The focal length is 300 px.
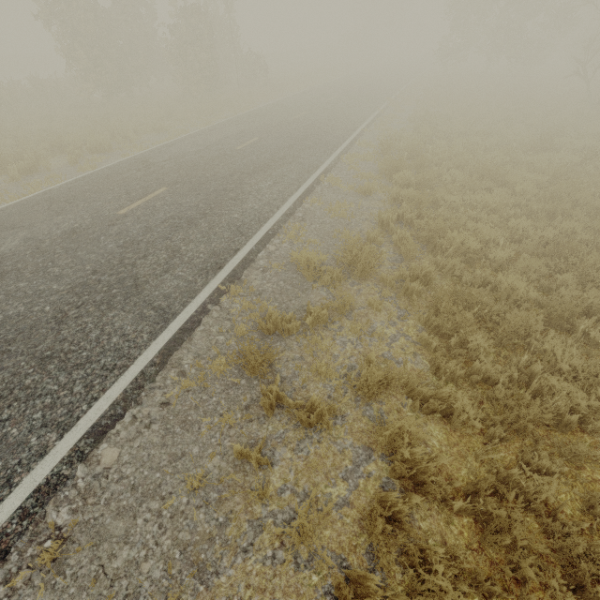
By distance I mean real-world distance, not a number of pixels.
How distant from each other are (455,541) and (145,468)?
3.30m

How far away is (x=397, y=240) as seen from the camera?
244 inches

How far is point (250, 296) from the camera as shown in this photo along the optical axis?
5.48 metres

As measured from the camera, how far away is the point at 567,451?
3402 mm

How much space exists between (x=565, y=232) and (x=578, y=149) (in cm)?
765

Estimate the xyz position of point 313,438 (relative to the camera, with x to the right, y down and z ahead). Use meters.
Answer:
(0.16, 1.64, 3.56)

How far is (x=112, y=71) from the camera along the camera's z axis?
18688mm

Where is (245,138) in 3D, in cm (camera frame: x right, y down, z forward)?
(-232, -684, 1269)

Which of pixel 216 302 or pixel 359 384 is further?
pixel 216 302

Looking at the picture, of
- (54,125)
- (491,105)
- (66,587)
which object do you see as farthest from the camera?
(491,105)

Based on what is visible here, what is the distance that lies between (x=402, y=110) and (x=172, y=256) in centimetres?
1811

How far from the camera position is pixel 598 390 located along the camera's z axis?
3.61m

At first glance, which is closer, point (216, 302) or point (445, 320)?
point (445, 320)

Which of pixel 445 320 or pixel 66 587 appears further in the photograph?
pixel 445 320

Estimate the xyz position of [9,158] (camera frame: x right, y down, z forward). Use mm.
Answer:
(-10375, -5045, 10727)

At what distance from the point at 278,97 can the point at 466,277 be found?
21.9 meters

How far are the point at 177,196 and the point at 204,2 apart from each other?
23512 millimetres

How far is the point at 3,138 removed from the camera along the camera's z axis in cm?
1302

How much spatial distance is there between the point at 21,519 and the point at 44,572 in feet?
1.83

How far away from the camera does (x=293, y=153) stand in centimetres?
1120

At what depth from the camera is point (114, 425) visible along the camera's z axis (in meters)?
3.66

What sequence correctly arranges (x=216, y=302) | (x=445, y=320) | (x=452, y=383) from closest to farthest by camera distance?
(x=452, y=383) → (x=445, y=320) → (x=216, y=302)

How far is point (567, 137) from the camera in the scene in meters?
11.8
